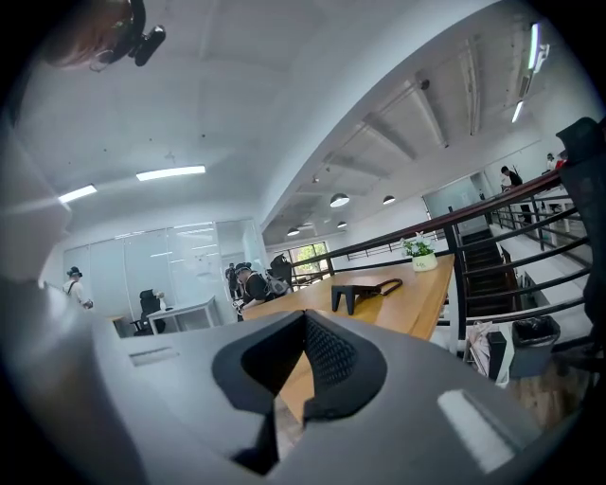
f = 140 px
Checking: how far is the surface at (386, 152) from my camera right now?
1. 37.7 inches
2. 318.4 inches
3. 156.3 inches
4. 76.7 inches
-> 3
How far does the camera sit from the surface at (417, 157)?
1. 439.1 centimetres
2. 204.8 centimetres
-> 1
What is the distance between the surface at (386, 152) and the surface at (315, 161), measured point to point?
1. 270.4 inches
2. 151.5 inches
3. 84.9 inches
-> 2
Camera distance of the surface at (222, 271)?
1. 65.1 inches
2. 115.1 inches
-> 2
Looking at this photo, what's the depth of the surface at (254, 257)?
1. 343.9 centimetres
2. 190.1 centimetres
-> 1
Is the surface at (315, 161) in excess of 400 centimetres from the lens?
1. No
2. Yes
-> 1
